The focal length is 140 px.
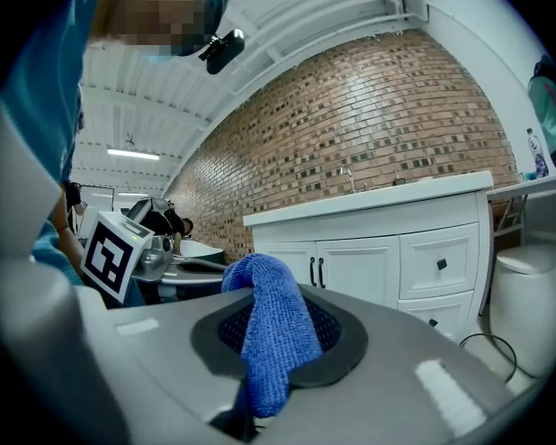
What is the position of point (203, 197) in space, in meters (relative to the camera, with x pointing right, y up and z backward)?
(-1.254, 0.409, -2.125)

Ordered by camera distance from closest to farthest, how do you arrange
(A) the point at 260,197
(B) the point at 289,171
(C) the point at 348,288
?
(C) the point at 348,288 → (B) the point at 289,171 → (A) the point at 260,197

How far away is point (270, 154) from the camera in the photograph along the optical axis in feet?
4.022

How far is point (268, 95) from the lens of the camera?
1.215m

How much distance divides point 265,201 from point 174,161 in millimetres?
3392

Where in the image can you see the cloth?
[273,336]

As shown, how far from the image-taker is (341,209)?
0.414 meters

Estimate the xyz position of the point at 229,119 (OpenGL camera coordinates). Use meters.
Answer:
(-0.733, 1.527, -1.675)

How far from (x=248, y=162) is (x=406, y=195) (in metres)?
1.442

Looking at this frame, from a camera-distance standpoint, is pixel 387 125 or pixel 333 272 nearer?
pixel 333 272

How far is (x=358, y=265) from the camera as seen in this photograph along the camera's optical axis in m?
0.425

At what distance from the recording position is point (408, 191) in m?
0.289

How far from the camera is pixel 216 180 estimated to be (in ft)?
6.084

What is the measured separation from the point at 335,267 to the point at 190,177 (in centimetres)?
316.5

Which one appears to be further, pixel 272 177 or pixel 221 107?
pixel 221 107

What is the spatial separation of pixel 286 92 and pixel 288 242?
1.513 m

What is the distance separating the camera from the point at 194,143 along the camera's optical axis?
8.222 ft

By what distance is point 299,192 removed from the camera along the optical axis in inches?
42.10
